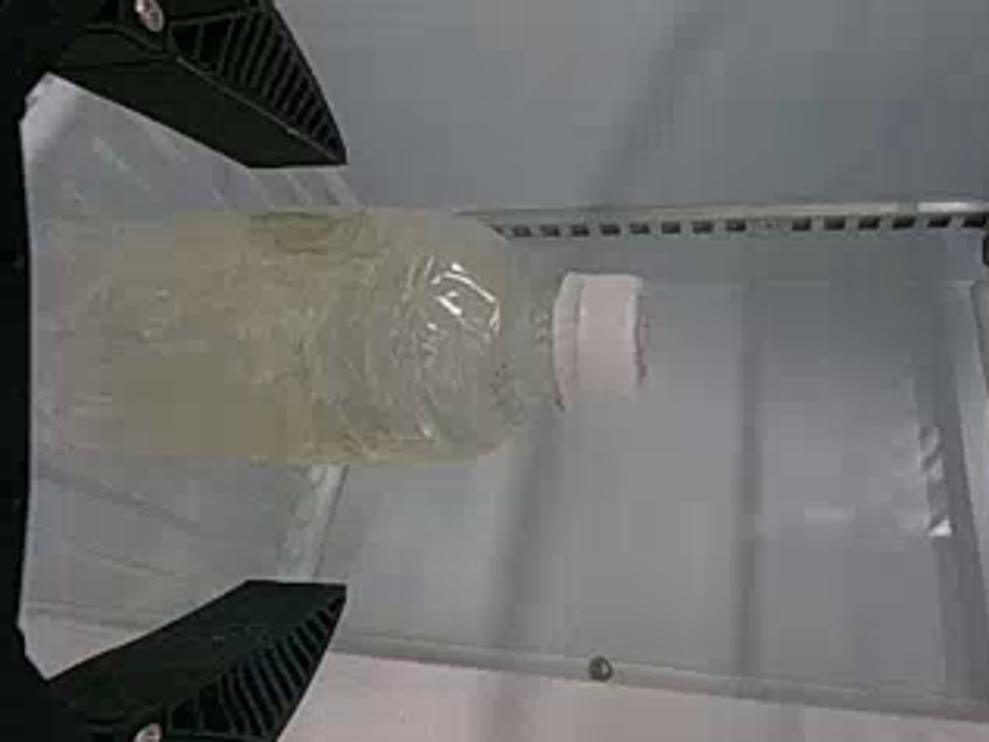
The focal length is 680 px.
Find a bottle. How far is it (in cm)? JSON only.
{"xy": [326, 335], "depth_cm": 13.6}
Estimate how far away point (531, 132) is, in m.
0.269
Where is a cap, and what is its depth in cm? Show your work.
Position in the image: (597, 303)
Edges: (595, 274), (600, 393)
Apparent size = sqrt((600 - 595)^2 + (393 - 274)^2) = 119 px
Physical size: about 2.6 cm
Distance from the camera = focal length * physical size / apparent size = 680 * 2.6 / 119 = 14.9 cm
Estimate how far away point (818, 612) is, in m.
0.261
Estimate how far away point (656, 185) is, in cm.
28.6
